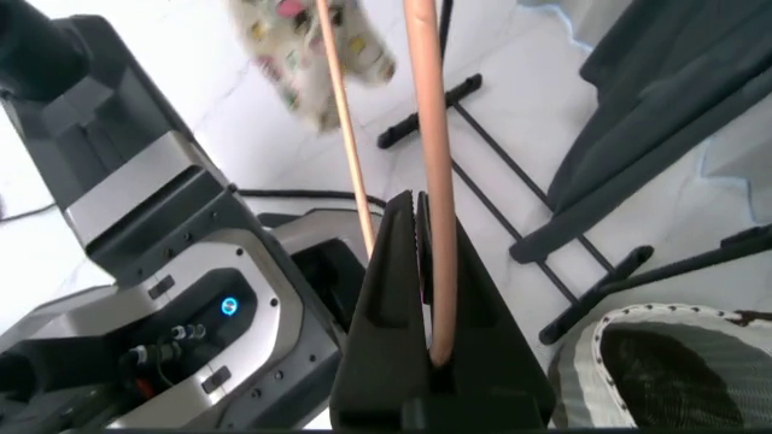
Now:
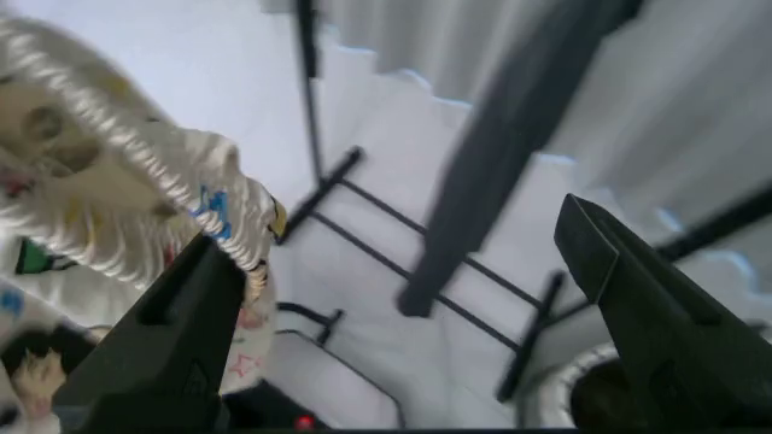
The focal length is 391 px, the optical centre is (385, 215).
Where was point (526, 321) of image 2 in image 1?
[594, 283]
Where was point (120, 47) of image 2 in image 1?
out of view
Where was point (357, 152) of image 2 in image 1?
[478, 80]
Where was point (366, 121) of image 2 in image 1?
[494, 51]
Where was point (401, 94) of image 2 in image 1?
[538, 31]
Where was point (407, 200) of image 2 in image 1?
[512, 138]
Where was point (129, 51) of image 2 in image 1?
out of view
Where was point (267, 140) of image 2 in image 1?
[395, 51]
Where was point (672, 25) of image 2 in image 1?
out of view
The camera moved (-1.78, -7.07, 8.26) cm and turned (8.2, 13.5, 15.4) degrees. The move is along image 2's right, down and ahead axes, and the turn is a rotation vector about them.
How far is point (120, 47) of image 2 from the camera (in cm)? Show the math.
In image 1: out of view, so can't triangulate
Depth ≈ 135.1 cm
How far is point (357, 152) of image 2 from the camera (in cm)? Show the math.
In image 1: (478, 80)
Lens distortion: small
Corrected for the turn = (478, 80) rotated by (-8.2, -13.5, -15.4) degrees = (354, 135)
Parallax in y = 135 − 152 = -17 px
Pixels from centre = 135 − 215 = -80 px
Depth = (focal length × move down − pixels from centre × move ahead) ÷ parallax = (391 × (-7.07) − (-80) × 8.26) ÷ (-17) = (-2764.37 − (-660.8)) ÷ (-17) = -2103.57 ÷ (-17) = 123.7 cm
